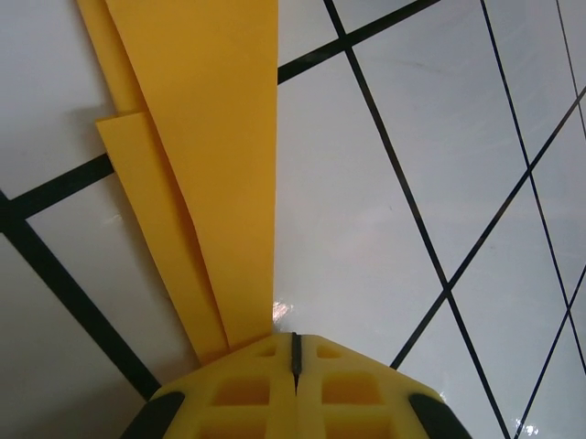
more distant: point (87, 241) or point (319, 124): point (319, 124)
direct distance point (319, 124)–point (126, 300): 0.069 m
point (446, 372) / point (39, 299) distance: 0.141 m
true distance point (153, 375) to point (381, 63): 0.115 m
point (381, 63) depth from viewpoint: 0.123 m
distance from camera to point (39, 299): 0.065 m
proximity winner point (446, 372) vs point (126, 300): point (126, 300)
